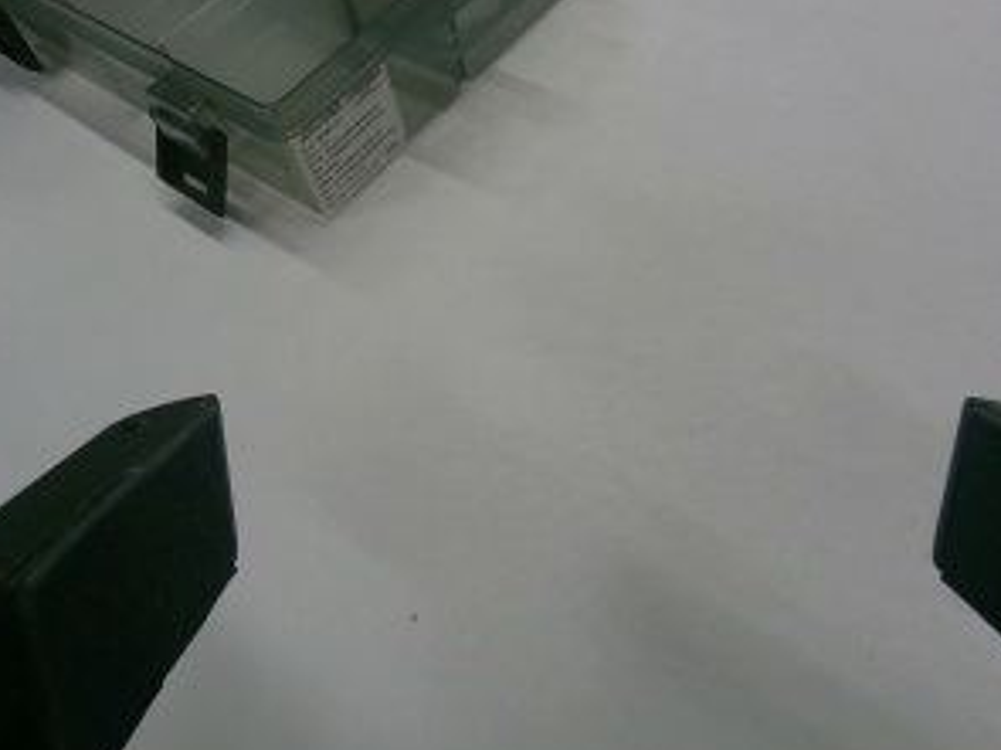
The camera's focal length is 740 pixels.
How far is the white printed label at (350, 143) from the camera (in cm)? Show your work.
Real size ≈ 3.3 cm
Edge pixels: (309, 180), (396, 104)
Size in pixels = √((396 − 309)² + (180 − 104)²) = 116 px
Depth = focal length × real size / size in pixels = 740 × 3.3 / 116 = 21.1 cm
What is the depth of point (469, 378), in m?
0.183
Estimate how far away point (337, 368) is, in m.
0.190
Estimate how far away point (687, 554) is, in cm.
15.6
